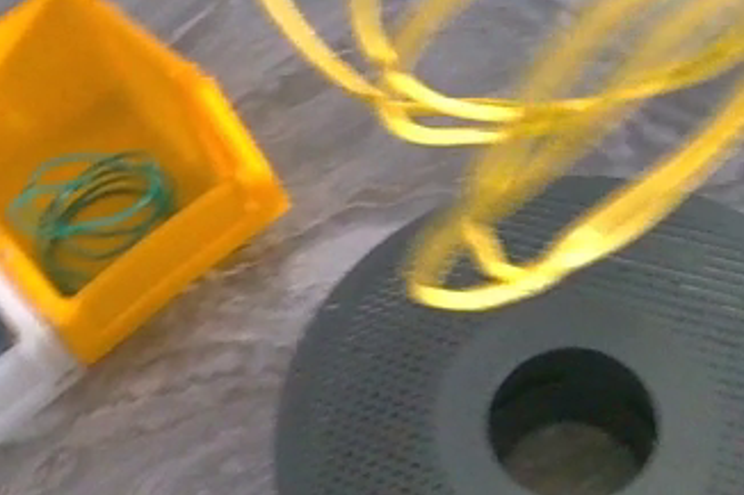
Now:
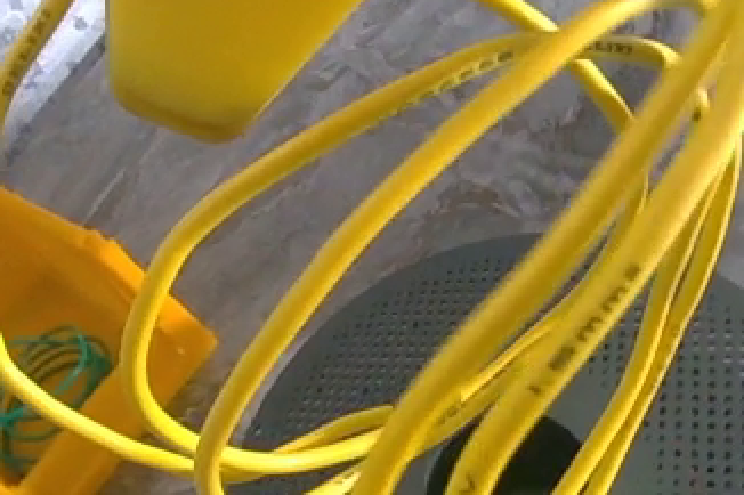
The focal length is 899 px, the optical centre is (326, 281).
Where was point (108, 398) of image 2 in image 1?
[172, 235]
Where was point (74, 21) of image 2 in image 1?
out of view
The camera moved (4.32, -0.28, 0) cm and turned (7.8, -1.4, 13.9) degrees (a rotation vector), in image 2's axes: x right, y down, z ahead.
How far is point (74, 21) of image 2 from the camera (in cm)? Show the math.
In image 1: out of view, so can't triangulate
Depth: about 67.7 cm
